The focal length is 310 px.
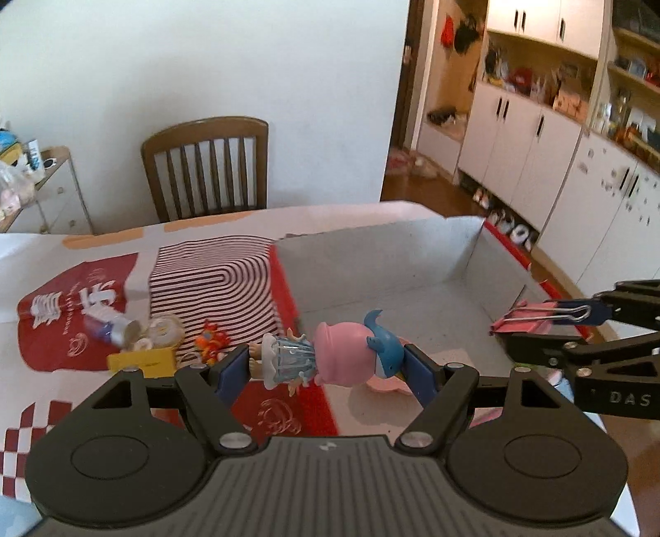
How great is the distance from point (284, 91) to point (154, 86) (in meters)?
0.461

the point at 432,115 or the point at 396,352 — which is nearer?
the point at 396,352

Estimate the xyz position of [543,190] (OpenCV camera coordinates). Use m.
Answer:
(1.407, -0.552, 1.595)

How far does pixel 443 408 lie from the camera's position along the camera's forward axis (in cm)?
7.1

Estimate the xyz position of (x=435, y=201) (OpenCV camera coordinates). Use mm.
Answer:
(840, -569, 2255)

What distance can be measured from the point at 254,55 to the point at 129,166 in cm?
59.2

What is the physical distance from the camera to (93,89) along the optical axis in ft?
2.194

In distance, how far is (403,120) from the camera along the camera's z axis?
2731 mm

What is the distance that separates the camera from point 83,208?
910 mm

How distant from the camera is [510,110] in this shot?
5.444 ft

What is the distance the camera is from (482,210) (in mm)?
2218

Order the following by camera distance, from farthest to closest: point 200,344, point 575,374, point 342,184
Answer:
point 342,184 → point 200,344 → point 575,374

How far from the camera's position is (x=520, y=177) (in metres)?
1.759

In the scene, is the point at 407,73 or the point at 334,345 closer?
the point at 334,345

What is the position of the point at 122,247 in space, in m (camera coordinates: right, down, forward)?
(-0.338, -0.046, 0.429)

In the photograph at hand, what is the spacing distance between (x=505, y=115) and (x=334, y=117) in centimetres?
149.7

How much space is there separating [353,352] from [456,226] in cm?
28.6

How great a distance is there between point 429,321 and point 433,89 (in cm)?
289.5

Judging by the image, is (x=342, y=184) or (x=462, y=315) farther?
(x=342, y=184)

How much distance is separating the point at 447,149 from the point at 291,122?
1922 millimetres

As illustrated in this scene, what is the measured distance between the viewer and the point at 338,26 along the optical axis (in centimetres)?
81.9

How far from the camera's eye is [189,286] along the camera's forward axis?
1.218 ft

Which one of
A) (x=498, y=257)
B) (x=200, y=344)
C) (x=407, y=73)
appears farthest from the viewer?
(x=407, y=73)
